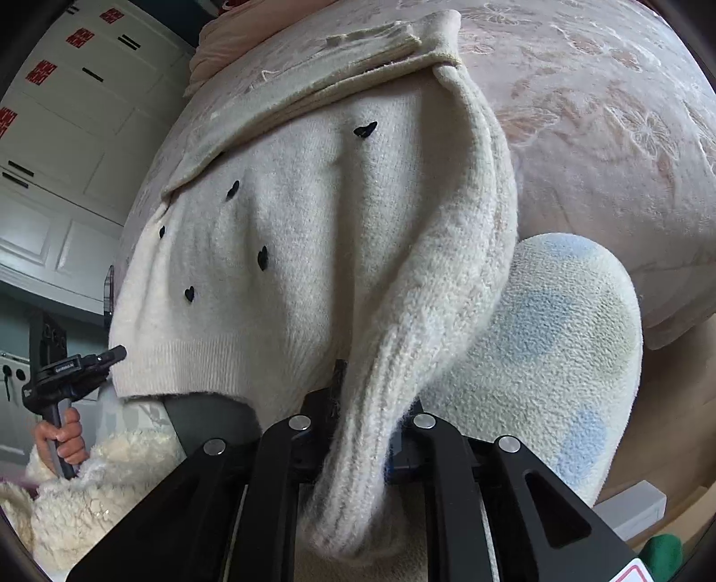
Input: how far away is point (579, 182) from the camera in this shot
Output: It's roughly 12.4cm from the lens.
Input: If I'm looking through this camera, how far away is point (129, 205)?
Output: Roughly 103.9cm.
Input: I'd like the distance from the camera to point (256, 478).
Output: Looks like 5.4cm.
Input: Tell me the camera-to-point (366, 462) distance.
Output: The depth is 7.0cm.
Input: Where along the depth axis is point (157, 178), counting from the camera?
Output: 52.8cm from the camera.
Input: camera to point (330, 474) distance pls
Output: 6.9cm.
